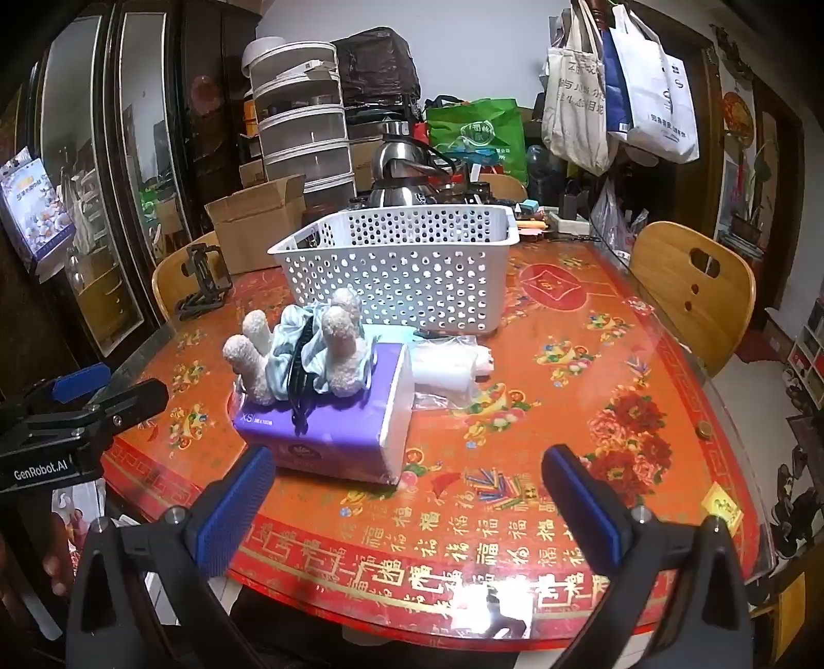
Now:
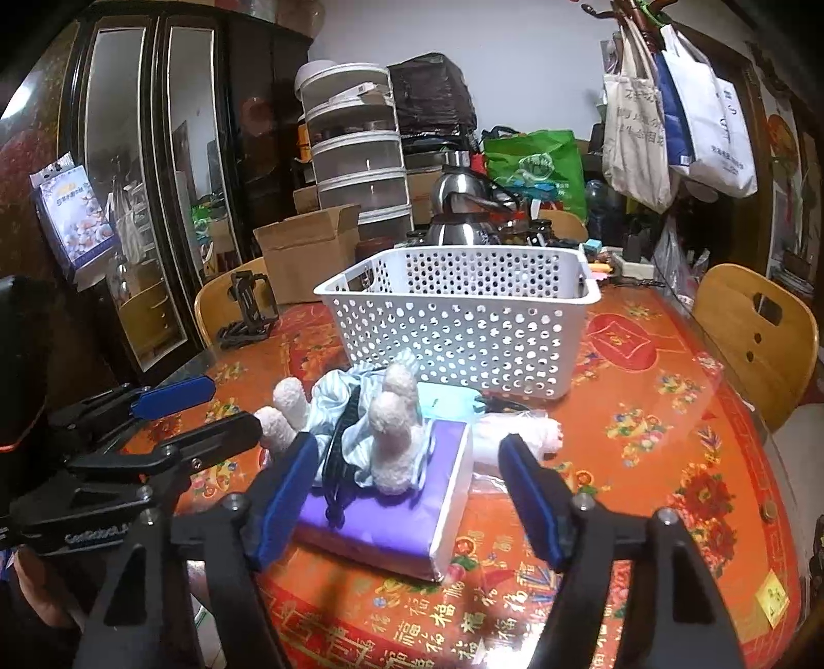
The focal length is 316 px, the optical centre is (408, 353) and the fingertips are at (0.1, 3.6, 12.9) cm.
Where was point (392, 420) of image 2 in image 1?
[339, 325]
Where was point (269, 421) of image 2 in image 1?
[238, 345]
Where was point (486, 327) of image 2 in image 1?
[420, 269]
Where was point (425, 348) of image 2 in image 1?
[367, 293]
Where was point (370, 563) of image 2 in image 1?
[333, 474]
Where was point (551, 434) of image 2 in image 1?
[482, 357]
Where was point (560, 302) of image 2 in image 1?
[480, 244]
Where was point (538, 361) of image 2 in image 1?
[468, 298]
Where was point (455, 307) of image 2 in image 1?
[392, 254]
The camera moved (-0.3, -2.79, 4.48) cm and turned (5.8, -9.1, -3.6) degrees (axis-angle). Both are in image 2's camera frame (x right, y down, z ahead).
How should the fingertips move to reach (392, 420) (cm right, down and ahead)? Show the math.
Same point in image 1: (339, 325)
Lens distortion: small
Without the rotation = (339, 325) rotated by (-5.8, 9.1, 3.6) degrees = (391, 355)
Shift in y = 355 - 420 = -65 px
Pixels from centre = 355 - 353 = 2 px
Depth = (focal length * move down - pixels from centre * move ahead) / shift = (316 * (-2.79) - 2 * 4.48) / (-65) = (-881.64 - 8.96) / (-65) = -890.6 / (-65) = 13.7 cm
Right of the camera = (x - centre x) * depth / focal length = (392 - 408) * 13.7 / 316 = -0.7 cm
Down from the camera = (y - centre y) * depth / focal length = (420 - 353) * 13.7 / 316 = 2.9 cm
From the fingertips = (right, down, depth) - fingertips = (-0.7, 2.9, 13.7) - (0.1, 3.6, 12.9) = (-0.8, -0.7, 0.8) cm
Between the fingers? maybe
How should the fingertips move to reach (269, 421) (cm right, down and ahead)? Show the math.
Same point in image 1: (238, 345)
Lens distortion: too large to triangulate
Depth by eye ~ 14.6 cm
Right of the camera ~ -7.0 cm
Down from the camera ~ 3.5 cm
From the fingertips = (right, down, depth) - fingertips = (-7.0, 3.5, 14.6) - (0.1, 3.6, 12.9) = (-7.1, -0.1, 1.7) cm
Between the fingers? no
